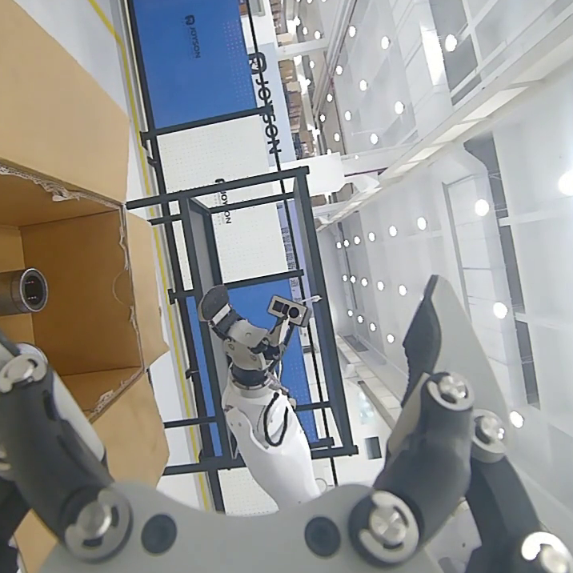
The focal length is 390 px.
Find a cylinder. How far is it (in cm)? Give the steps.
Pixel: (6, 291)
Edge pixels: (5, 271), (10, 315)
Size in pixels = √((10 − 5)² + (315 − 271)²) = 44 px
Physical size ≈ 5.0 cm
Distance from the camera = focal length × physical size / size in pixels = 390 × 5.0 / 44 = 44.3 cm
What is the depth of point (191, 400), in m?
3.458
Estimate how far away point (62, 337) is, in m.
0.528
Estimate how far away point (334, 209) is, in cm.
603.0
